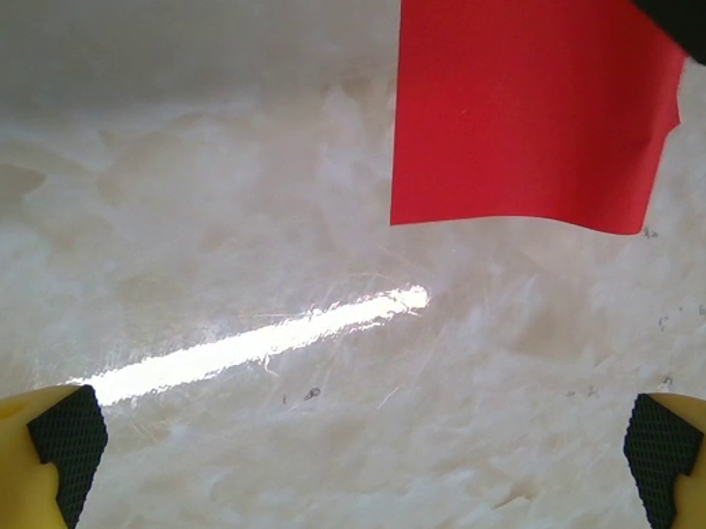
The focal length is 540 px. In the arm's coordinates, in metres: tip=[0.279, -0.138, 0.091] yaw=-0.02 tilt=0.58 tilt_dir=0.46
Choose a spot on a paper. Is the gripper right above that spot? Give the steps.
Paper: pixel (520, 78)
Spot straight below the gripper: (229, 289)
Gap right in the picture ≈ 0.111 m
Gap up in the picture ≈ 0.065 m
Picture right, in the arm's axes = (cos(yaw), sin(yaw)) = (cos(-0.02), sin(-0.02)) = (1.000, -0.020)
Picture up, in the arm's axes = (-sin(yaw), cos(yaw)) = (0.020, 1.000)
Move = gap right * picture right + gap up * picture up = 0.111 * (1.000, -0.020) + 0.065 * (0.020, 1.000) = (0.112, 0.063) m
New position = tip + move = (0.279, -0.138) + (0.112, 0.063) = (0.391, -0.075) m
Distance to move = sqrt(0.112^2 + 0.063^2) = 0.129 m
Lined up (within 0.02 m)? 0.129 >= 0.02, so no
